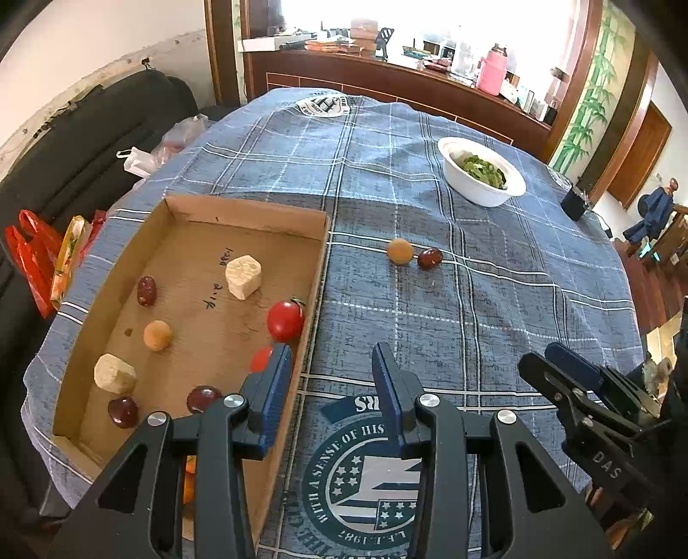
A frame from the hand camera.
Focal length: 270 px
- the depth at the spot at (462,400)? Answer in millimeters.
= 196
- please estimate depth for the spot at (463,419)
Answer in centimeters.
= 7.1
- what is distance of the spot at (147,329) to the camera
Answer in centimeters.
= 18.6
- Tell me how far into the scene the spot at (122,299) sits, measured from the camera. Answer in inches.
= 8.5
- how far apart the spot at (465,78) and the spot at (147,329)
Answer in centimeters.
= 97.7
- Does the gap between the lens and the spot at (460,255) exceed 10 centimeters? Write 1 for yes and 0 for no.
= 1
